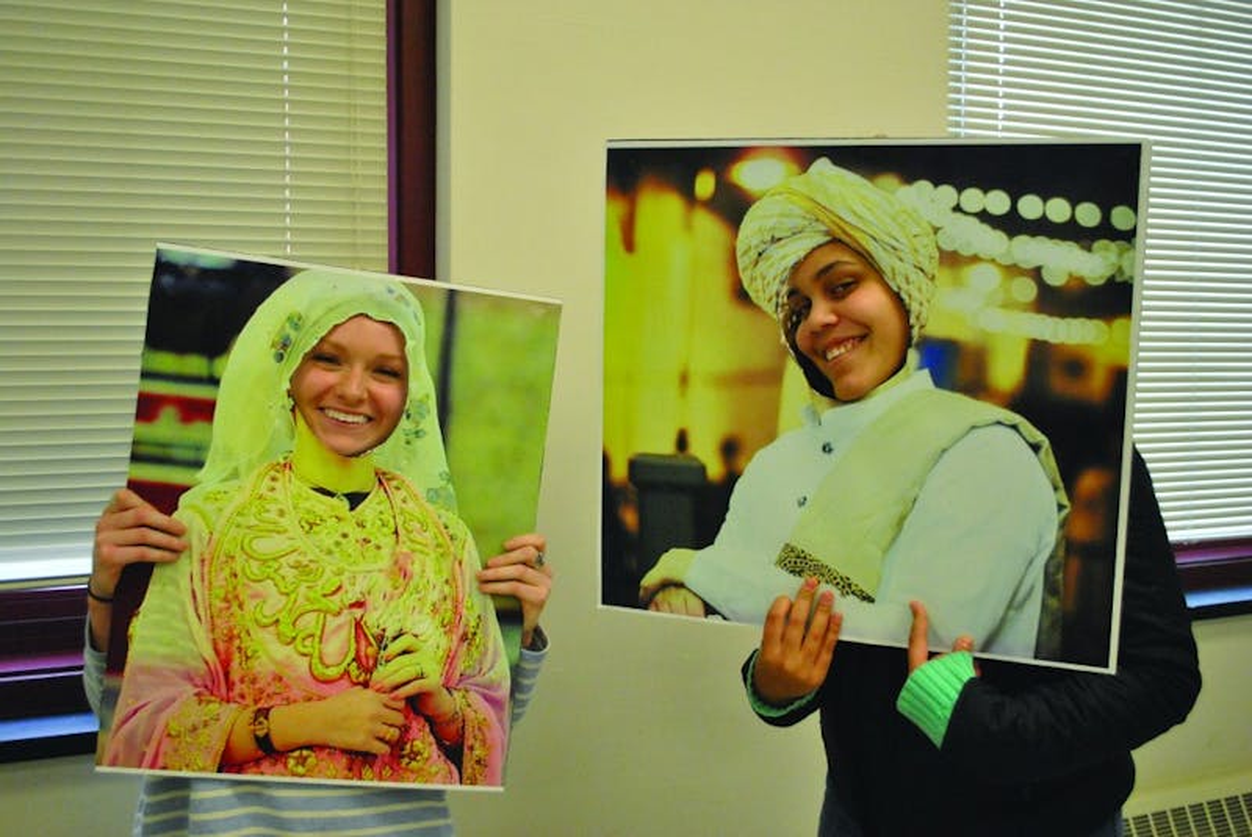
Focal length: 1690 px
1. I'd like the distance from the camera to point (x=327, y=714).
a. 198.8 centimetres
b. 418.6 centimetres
a
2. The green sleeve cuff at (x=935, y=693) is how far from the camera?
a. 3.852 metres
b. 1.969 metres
b
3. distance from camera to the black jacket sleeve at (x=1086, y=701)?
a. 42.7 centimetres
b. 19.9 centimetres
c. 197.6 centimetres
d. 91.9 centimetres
c
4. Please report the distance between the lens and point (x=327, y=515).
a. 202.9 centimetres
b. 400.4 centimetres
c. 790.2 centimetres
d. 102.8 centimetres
a
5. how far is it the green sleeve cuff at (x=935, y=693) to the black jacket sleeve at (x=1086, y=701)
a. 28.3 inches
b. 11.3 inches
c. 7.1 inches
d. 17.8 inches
c
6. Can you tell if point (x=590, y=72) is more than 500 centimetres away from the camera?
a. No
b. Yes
a
